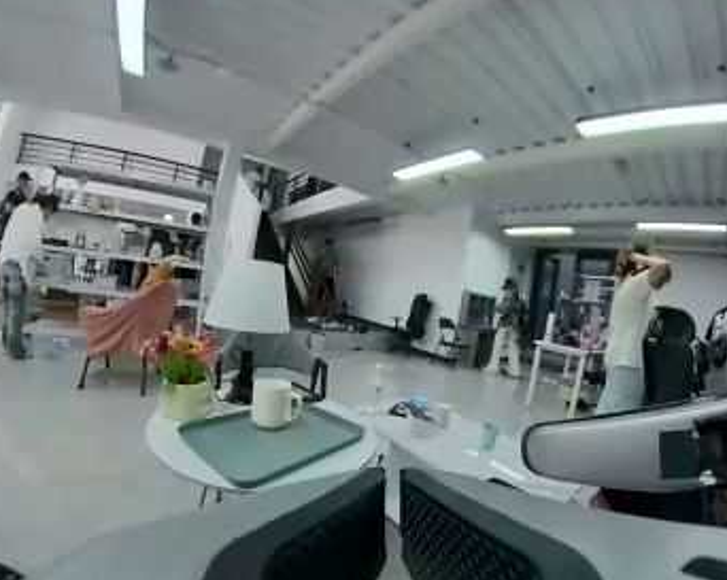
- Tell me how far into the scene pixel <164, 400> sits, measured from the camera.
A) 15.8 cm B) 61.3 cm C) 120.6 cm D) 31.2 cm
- B)
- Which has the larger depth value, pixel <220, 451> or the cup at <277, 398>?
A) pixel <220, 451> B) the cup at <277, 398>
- B)
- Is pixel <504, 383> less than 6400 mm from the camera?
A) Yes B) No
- A)
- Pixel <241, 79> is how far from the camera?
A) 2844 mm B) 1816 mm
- A)
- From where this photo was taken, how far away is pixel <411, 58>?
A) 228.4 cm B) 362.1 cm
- A)
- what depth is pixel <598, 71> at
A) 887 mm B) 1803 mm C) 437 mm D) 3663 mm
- B)
